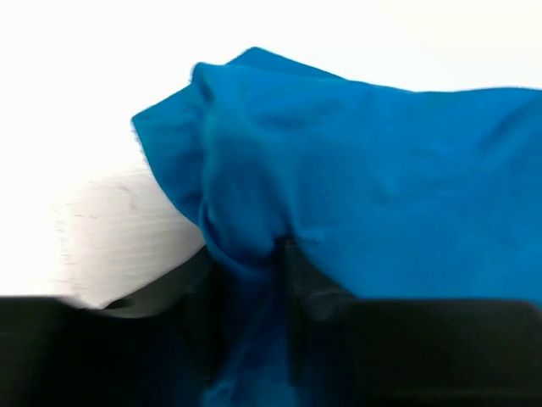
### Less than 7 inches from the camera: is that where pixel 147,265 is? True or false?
true

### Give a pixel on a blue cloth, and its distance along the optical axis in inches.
356,161, 5.4 inches

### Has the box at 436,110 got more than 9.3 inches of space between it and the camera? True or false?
I don't see the box anywhere in the frame.

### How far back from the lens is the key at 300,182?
I don't see any key in this image.

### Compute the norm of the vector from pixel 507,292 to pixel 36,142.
Best guess: 8.5 inches.

